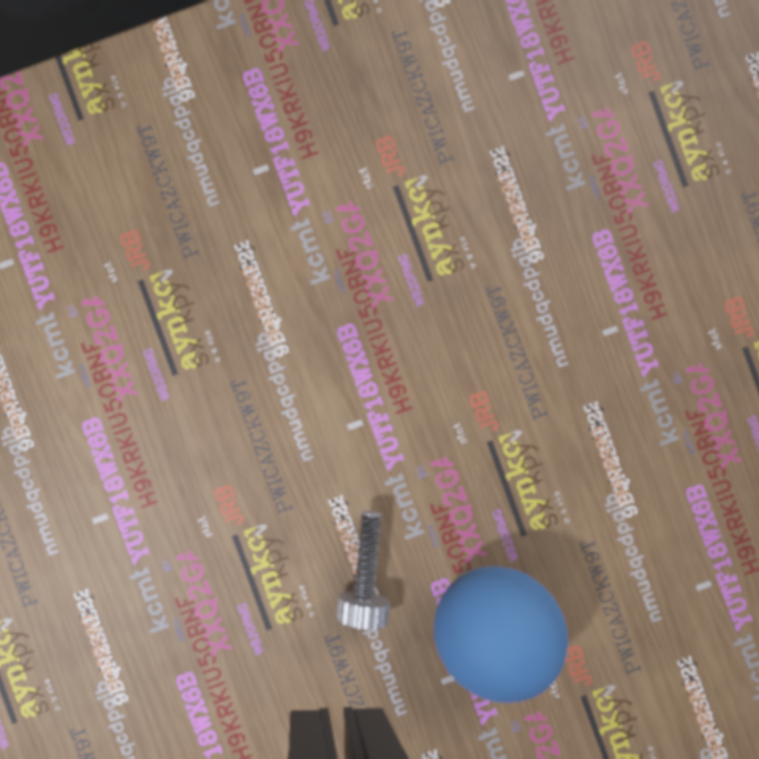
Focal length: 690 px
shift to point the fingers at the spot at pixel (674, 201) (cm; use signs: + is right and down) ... (22.1, -15.5)
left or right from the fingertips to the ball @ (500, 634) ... right
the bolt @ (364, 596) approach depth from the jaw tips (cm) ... 26.2
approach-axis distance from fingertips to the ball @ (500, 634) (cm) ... 21.7
